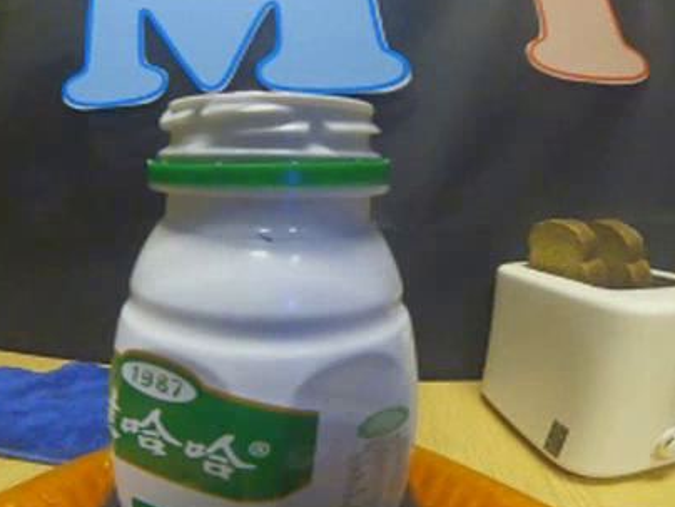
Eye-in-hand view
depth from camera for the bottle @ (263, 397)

2.9 in.

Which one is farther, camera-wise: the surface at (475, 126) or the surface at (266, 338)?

The surface at (475, 126).

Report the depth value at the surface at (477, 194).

19.0 in.

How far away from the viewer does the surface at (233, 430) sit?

2.9 in.

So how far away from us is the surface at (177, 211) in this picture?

3.2 in.

